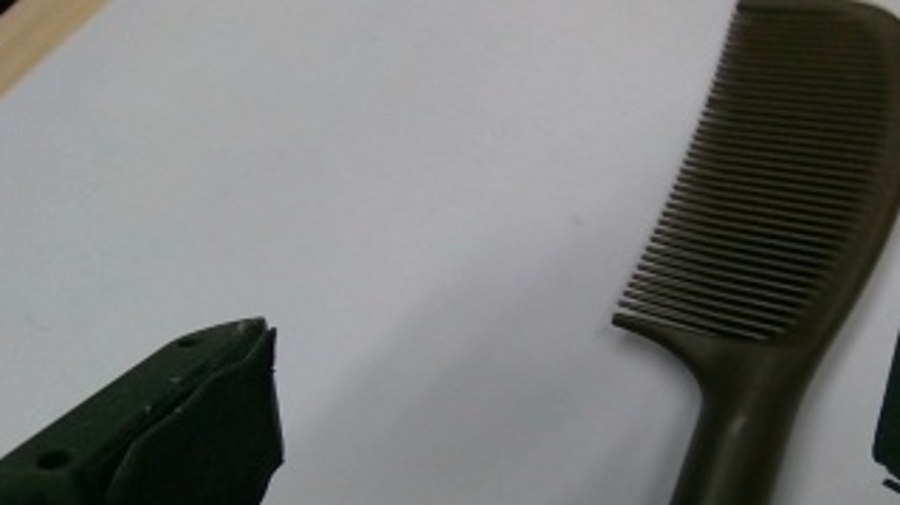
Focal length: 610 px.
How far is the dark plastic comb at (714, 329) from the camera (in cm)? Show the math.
Real size ≈ 4.6 cm
Opposite edges: (624, 294), (813, 368)
Size in the image = √((813 - 624)² + (368 - 294)²) = 203 px
Distance = focal length · real size / size in the image = 610 · 4.6 / 203 = 13.8 cm
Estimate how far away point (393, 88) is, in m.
0.19
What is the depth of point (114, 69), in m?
0.23
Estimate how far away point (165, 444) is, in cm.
6.6
